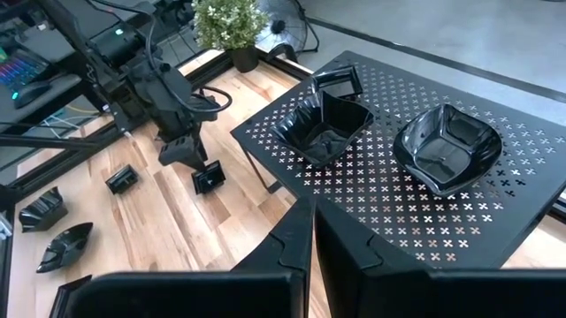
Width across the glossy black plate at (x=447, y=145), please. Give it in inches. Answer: Approx. 3.1 inches.
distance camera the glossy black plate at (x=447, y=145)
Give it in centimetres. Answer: Approx. 27.6 centimetres.
